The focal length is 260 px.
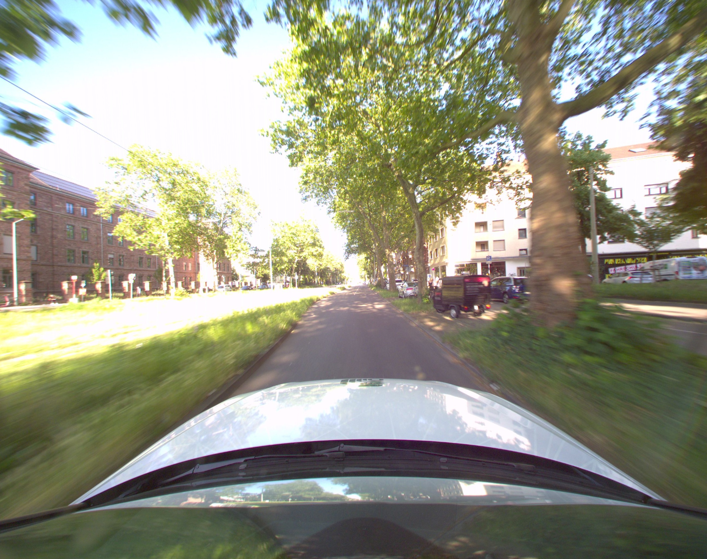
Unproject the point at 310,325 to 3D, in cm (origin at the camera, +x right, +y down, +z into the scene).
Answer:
(-166, 161, 914)

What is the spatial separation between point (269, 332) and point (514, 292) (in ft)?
18.7

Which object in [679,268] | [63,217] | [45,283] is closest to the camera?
[679,268]

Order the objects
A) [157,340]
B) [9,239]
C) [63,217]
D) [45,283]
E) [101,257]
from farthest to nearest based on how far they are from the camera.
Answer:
[101,257] → [63,217] → [45,283] → [9,239] → [157,340]

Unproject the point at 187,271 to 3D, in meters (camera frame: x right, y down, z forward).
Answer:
(-44.20, -1.72, 68.33)

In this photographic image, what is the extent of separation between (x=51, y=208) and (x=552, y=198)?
59.9 meters

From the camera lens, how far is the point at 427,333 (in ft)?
24.1

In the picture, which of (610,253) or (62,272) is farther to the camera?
(62,272)

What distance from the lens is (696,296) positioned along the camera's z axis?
1133cm

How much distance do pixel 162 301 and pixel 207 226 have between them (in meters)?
30.3

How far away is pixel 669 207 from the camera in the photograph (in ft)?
38.2

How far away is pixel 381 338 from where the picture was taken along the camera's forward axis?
6.84 metres

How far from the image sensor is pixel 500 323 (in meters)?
4.84

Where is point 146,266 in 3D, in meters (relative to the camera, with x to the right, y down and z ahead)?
(-44.48, -2.43, 55.39)

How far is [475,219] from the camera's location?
39679mm

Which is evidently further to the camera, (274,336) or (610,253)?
(610,253)

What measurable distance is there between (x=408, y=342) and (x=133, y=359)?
5.11m

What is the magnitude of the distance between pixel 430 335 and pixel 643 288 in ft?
49.8

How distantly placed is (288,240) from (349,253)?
1673 cm

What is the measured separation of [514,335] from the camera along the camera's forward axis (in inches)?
175

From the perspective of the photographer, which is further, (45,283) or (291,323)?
(45,283)

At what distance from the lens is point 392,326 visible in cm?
855

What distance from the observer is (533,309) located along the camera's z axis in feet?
14.9
